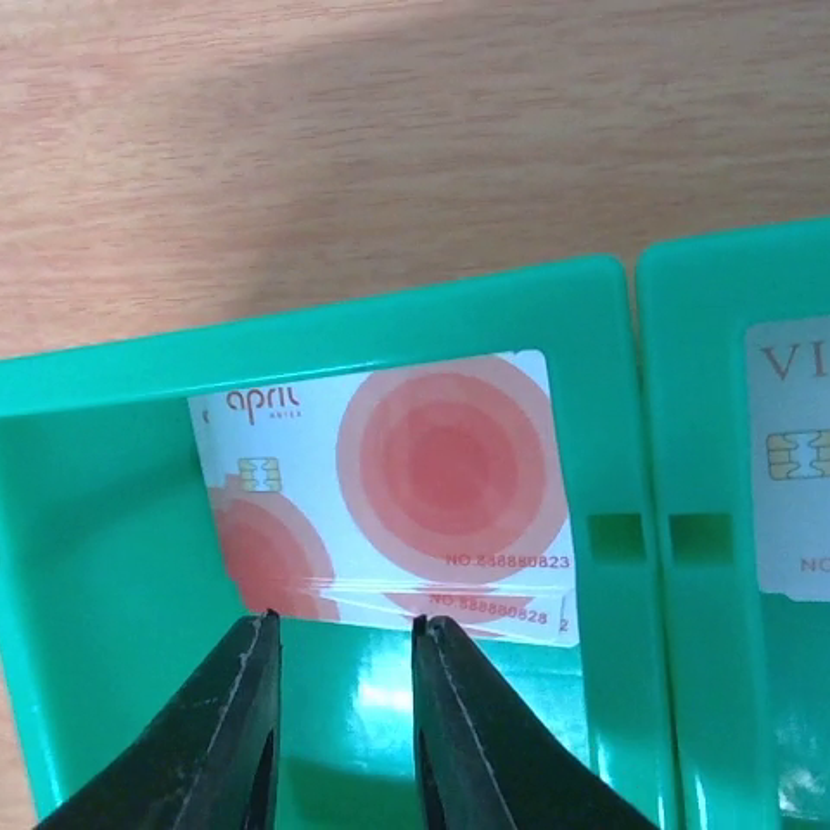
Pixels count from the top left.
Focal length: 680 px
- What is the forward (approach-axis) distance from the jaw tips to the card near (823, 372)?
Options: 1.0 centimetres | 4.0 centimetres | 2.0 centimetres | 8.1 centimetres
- 4.0 centimetres
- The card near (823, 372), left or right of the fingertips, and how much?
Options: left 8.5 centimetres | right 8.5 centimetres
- right 8.5 centimetres
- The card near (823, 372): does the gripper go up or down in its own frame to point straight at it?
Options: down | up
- up
